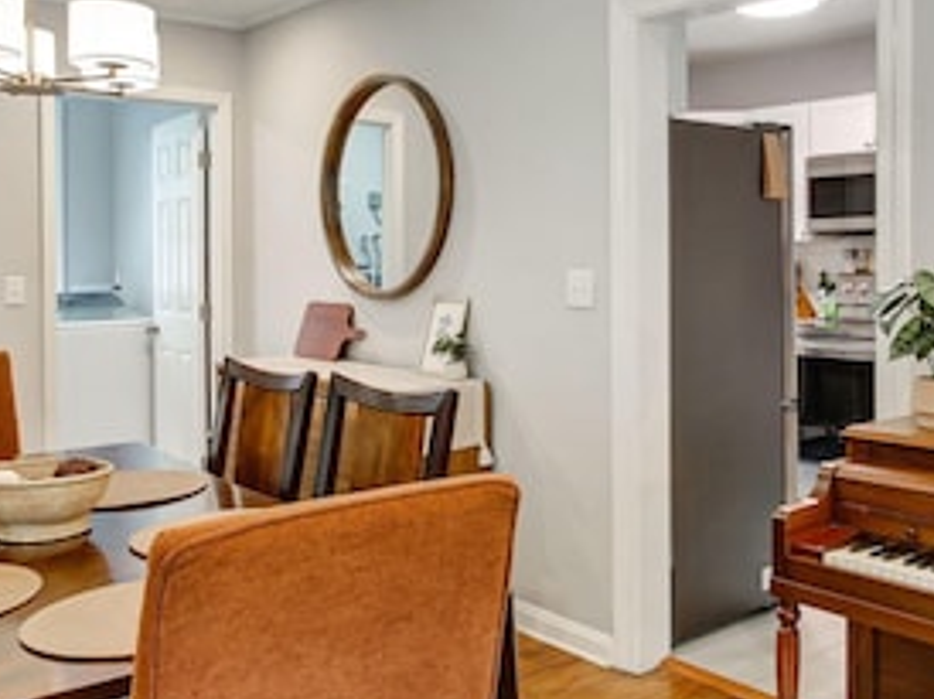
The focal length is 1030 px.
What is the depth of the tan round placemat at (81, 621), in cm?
151.3
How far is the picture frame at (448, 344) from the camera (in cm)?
374.2
